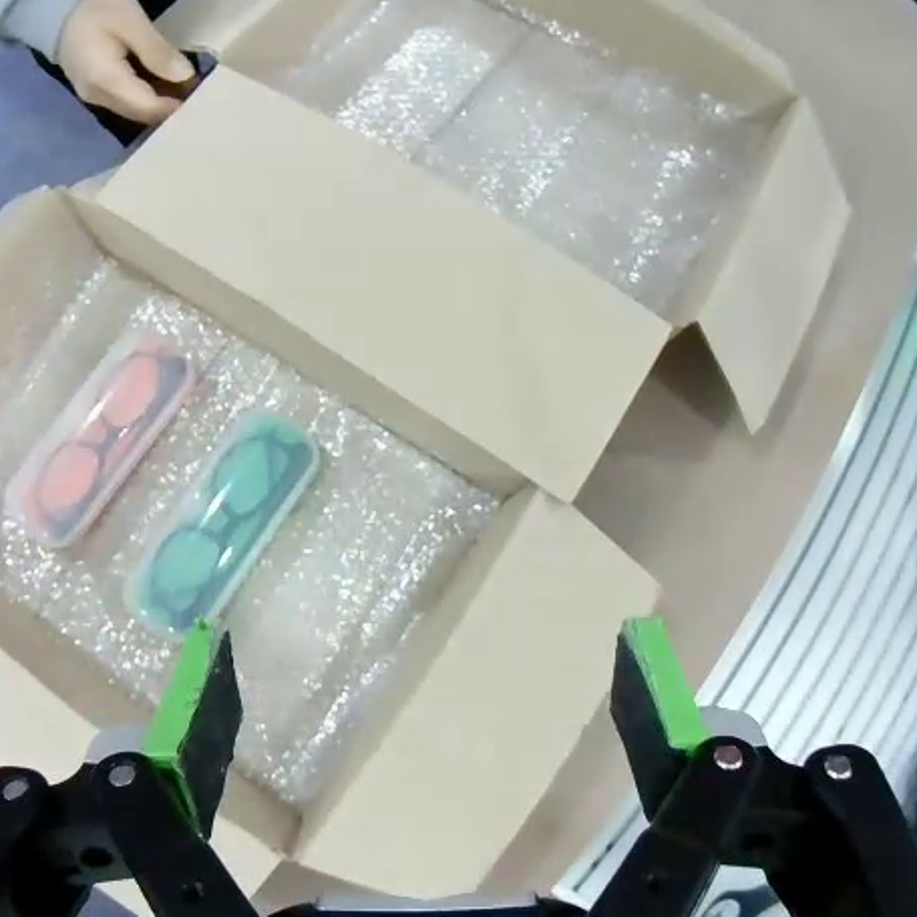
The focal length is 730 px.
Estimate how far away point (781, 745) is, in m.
0.590
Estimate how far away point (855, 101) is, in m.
0.580
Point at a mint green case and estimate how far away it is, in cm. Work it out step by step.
Pixel: (226, 519)
Opposite edges: (148, 625), (295, 425)
Span in the image = sqrt((295 - 148)^2 + (625 - 425)^2) = 248 px
Actual span: about 16.9 cm
Depth = focal length * actual span / span in the image = 730 * 16.9 / 248 = 49.7 cm
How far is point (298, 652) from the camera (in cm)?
46.5
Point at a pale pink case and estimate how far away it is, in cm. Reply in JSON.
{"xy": [99, 447], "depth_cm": 48.6}
